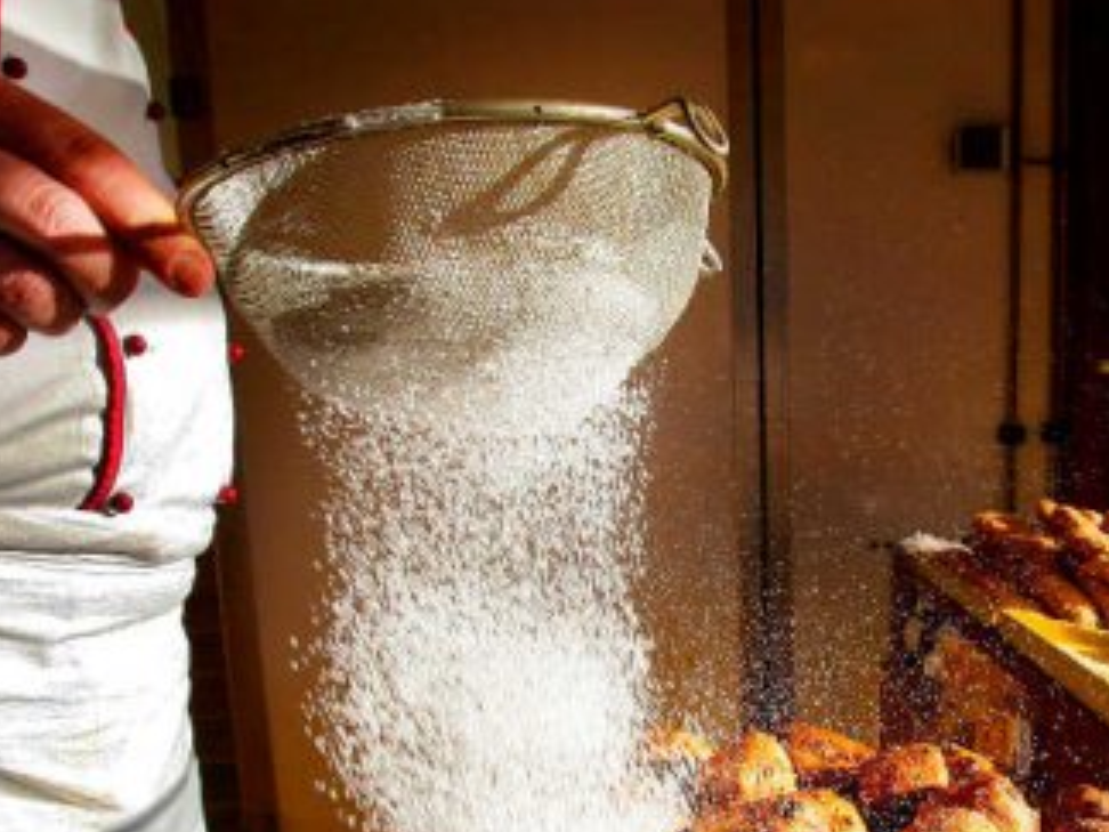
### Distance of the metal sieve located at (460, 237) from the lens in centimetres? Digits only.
60.5

